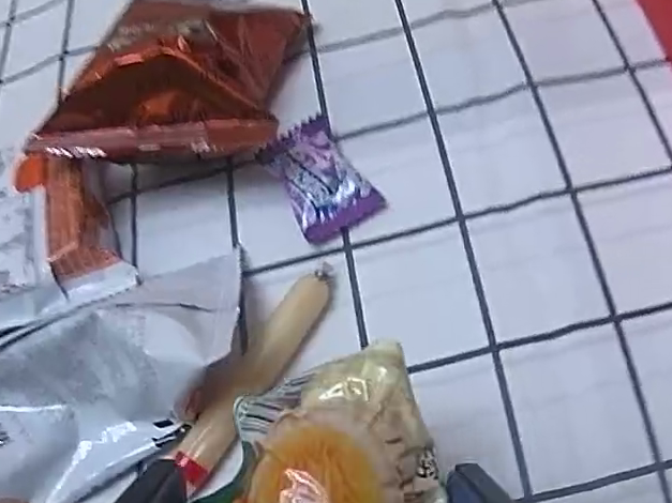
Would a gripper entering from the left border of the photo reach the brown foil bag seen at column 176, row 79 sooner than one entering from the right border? Yes.
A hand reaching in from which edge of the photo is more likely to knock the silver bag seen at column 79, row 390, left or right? Left.
